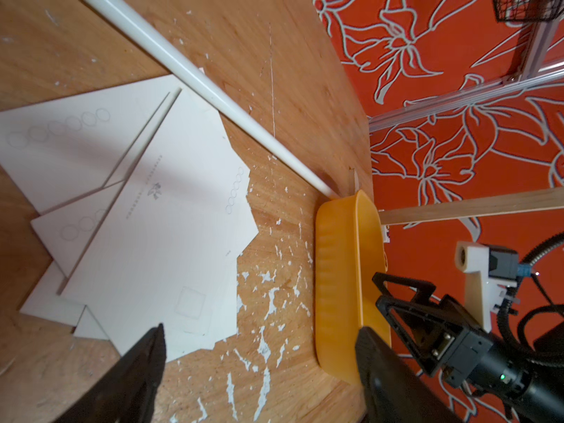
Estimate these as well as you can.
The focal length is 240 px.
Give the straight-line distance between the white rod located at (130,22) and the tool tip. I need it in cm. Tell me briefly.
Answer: 17.4 centimeters from the fingertips.
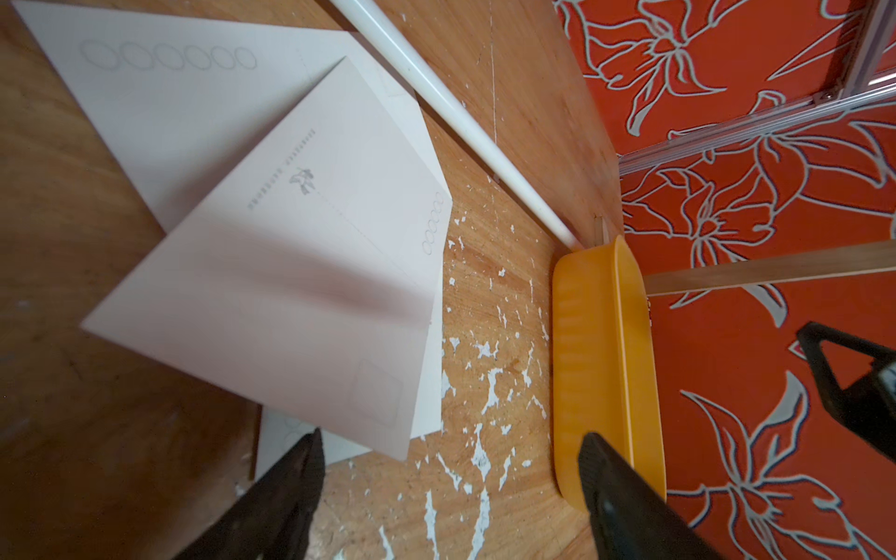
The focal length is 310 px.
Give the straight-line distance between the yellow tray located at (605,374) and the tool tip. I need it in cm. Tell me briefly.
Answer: 20.5 centimeters from the fingertips.
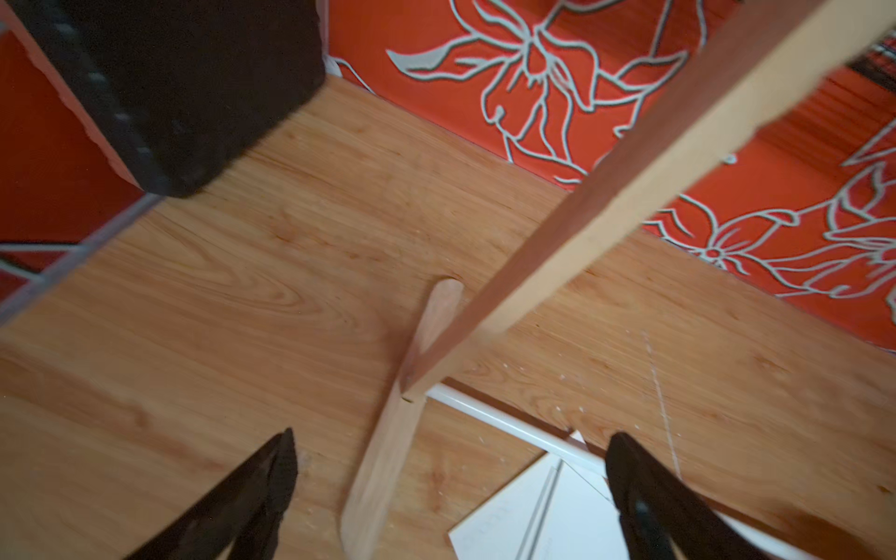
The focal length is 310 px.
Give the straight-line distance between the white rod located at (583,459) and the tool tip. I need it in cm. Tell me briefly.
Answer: 23.5 centimeters from the fingertips.
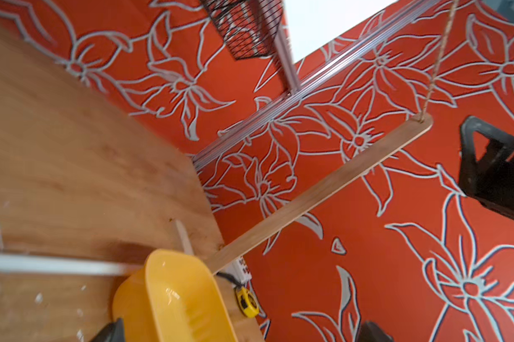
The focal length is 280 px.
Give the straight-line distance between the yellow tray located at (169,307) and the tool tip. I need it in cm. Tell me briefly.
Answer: 35.2 centimeters from the fingertips.
